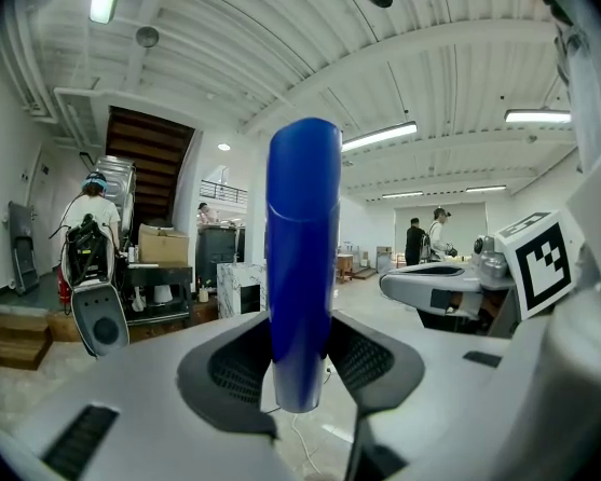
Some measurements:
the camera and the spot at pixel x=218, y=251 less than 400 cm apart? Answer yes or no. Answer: Yes.
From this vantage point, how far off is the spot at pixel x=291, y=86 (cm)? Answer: Maybe 144.5 cm.
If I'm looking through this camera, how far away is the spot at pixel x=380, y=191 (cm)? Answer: It's about 449.3 cm away.
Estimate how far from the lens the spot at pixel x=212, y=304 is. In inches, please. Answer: It's about 72.9 in away.
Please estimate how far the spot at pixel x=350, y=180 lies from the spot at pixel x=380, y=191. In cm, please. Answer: Roughly 101.9 cm in a straight line.
